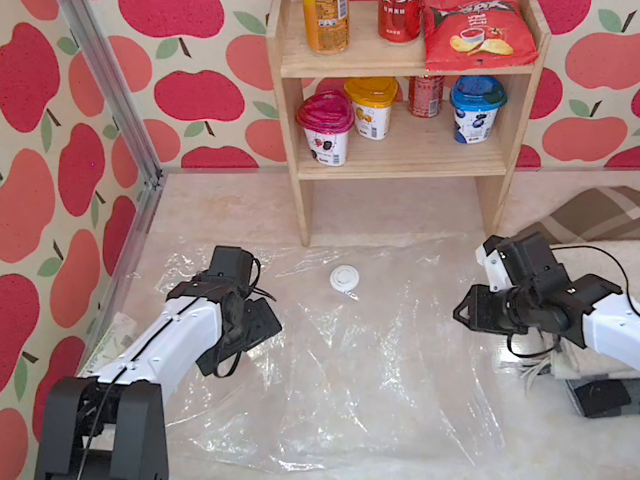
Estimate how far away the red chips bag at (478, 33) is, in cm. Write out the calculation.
Endpoints: (422, 33), (533, 33)
Real size ≈ 16.0 cm
Apparent size = 533 - 422 = 111 px
Focal length ≈ 530 px
Depth = focal length · real size / apparent size = 530 · 16.0 / 111 = 76.4 cm
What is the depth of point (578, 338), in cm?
62.2
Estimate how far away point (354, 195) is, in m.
1.192
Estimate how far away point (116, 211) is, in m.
1.109
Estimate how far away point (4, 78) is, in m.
0.768
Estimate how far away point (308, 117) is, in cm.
87.6
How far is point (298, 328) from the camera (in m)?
0.949
